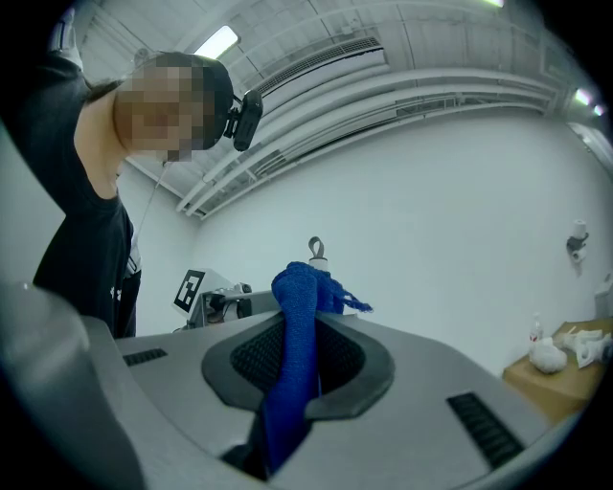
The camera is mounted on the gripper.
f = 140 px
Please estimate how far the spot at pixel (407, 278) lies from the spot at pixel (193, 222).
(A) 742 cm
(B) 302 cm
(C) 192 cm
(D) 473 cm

B

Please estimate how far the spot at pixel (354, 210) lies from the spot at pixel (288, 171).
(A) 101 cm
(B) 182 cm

A

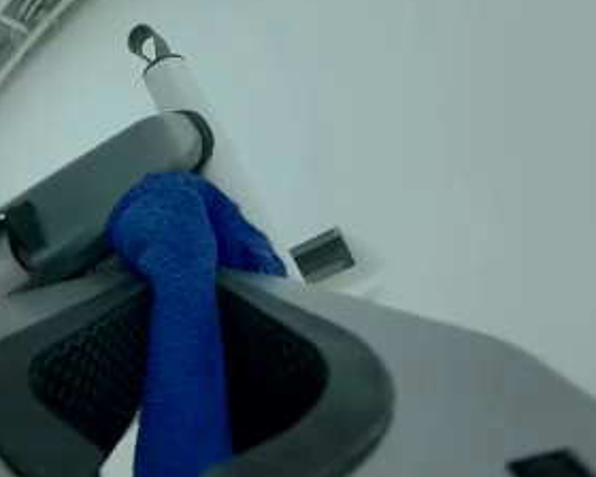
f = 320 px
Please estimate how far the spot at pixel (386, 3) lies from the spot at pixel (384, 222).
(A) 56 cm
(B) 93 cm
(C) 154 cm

A

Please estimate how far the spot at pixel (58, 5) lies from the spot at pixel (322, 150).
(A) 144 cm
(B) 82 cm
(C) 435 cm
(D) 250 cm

A

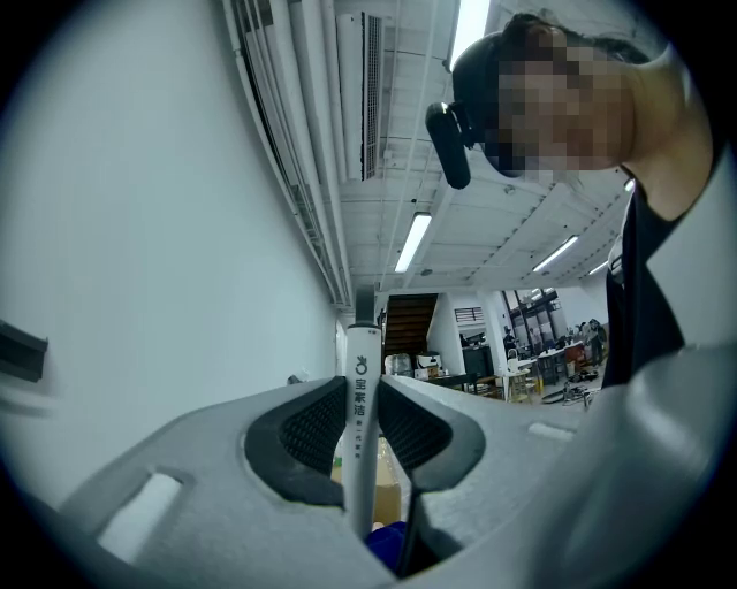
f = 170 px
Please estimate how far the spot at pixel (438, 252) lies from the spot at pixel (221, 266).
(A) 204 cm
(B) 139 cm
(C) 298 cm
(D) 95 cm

C

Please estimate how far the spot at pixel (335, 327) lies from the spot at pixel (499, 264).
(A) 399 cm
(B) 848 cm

A

